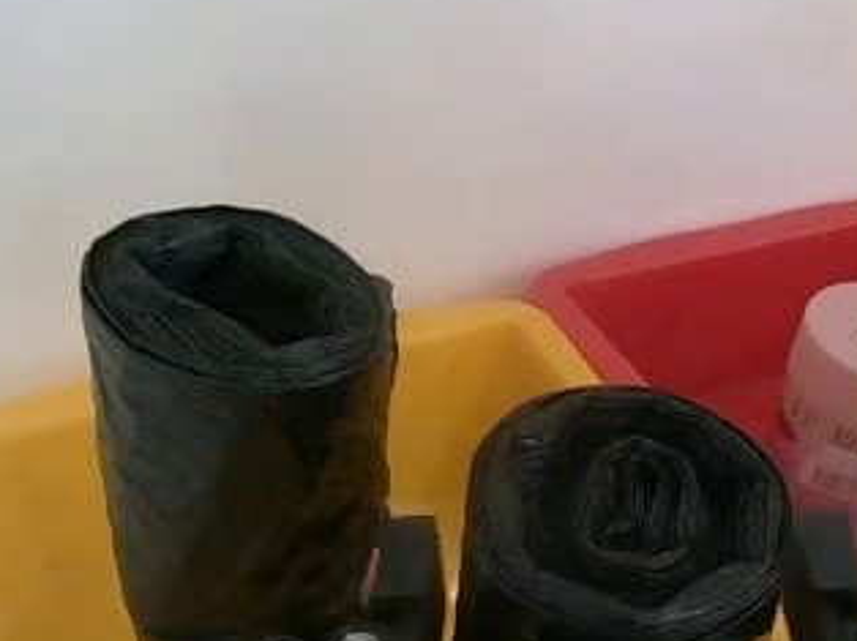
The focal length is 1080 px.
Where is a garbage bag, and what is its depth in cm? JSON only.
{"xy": [244, 350], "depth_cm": 16.2}
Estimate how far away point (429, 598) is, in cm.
15.8
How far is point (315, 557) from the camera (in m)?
0.187
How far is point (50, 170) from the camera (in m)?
0.258
